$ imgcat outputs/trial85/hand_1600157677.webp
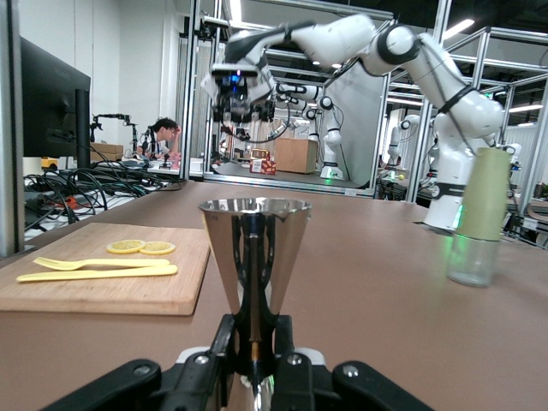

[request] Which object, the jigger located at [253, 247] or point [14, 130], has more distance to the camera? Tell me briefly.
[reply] Point [14, 130] sits farther back.
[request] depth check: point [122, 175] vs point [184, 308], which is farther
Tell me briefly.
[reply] Point [122, 175].
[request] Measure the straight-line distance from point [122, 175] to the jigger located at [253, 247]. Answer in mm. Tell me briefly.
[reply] It's about 1349 millimetres.
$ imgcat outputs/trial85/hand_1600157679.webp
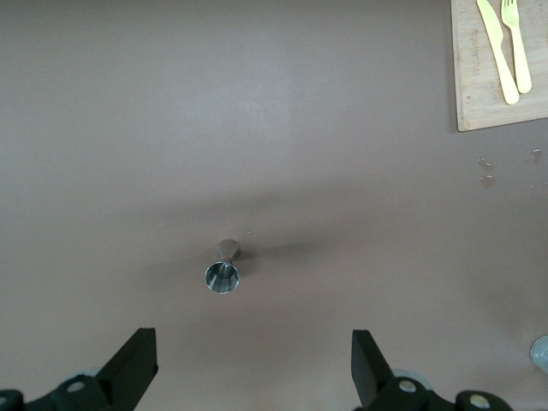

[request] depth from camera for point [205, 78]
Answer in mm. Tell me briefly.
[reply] Depth: 510 millimetres.
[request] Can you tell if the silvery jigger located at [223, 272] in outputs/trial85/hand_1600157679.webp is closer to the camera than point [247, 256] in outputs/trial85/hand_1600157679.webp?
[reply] Yes.
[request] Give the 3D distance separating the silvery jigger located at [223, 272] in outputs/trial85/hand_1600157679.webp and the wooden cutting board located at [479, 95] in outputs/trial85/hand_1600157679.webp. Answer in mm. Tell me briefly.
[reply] About 488 millimetres.
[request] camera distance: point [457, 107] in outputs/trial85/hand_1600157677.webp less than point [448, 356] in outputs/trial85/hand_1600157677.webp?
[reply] No.
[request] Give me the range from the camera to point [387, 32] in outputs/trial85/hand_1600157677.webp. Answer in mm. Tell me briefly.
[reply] 772 millimetres or so.
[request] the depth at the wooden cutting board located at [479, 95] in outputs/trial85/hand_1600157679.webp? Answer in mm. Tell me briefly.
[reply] I'd say 525 millimetres.
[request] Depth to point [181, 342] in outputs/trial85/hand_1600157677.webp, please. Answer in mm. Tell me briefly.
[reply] Close to 319 millimetres.
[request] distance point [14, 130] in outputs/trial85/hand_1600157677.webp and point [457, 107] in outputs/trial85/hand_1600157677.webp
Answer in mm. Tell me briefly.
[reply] The distance is about 935 millimetres.
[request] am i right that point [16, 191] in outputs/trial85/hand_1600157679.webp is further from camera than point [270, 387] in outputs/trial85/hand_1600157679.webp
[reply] No.
